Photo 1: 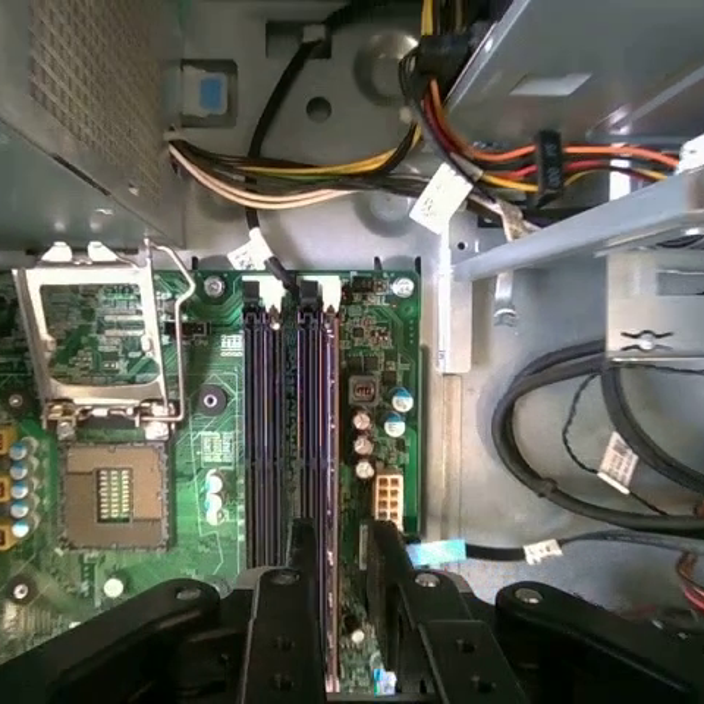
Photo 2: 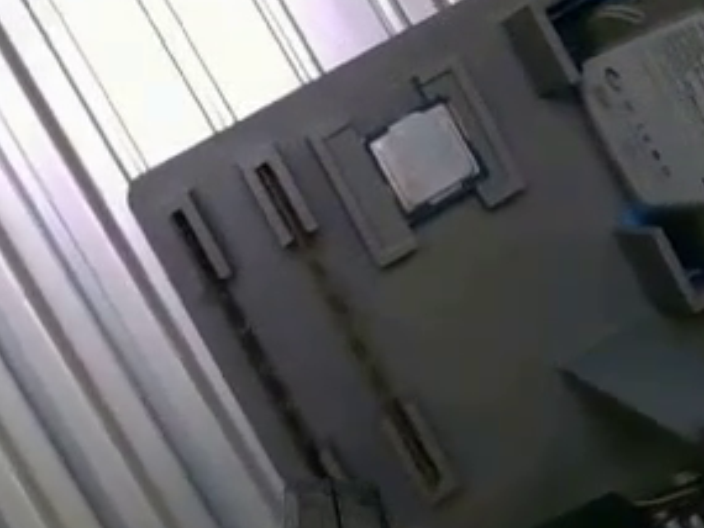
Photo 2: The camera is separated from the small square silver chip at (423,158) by 36.7 cm.
